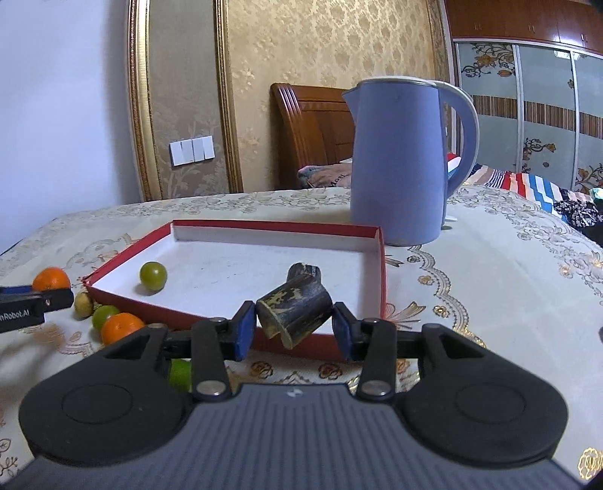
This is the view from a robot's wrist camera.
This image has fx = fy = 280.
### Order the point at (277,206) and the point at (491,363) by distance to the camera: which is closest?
The point at (491,363)

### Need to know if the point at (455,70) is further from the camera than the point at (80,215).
Yep

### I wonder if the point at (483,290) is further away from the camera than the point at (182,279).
Nope

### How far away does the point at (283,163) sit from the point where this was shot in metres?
1.277m

